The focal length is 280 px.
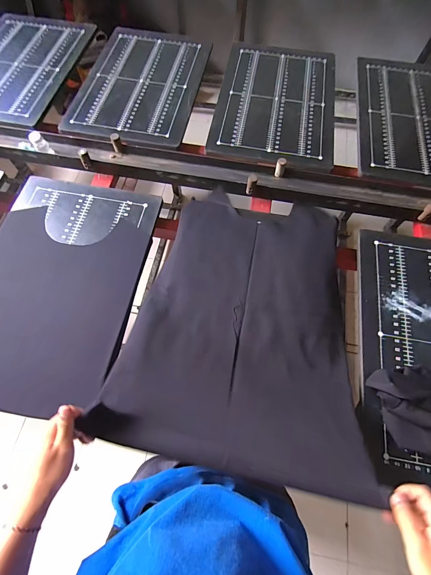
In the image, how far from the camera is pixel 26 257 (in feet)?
2.31

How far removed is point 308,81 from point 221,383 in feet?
3.72

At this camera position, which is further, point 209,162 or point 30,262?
point 209,162

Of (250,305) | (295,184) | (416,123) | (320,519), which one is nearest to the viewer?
(250,305)

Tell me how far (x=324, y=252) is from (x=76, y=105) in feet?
3.19

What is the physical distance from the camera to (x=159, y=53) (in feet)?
3.61

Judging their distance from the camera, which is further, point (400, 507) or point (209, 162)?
point (209, 162)

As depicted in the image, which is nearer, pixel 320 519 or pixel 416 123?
pixel 416 123

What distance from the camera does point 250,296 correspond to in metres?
0.67

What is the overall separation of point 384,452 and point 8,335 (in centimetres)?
86.2

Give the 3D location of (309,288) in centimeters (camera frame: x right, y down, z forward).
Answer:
(22.9, 0.3, 67.9)

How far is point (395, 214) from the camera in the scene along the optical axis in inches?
30.79

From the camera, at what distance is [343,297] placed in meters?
0.69

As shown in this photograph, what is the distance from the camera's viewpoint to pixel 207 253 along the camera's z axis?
72.0cm

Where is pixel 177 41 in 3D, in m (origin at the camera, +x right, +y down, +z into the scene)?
(-0.157, -1.004, 1.133)

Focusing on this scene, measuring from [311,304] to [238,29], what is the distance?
81.41 inches

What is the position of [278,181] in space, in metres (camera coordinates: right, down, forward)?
(0.186, -0.315, 0.823)

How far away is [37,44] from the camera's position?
44.40 inches

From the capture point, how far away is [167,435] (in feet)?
1.67

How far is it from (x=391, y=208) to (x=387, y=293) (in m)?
0.26

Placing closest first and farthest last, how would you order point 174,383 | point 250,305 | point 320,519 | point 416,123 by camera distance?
point 174,383 < point 250,305 < point 416,123 < point 320,519

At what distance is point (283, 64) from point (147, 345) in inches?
46.85

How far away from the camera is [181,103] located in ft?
3.21
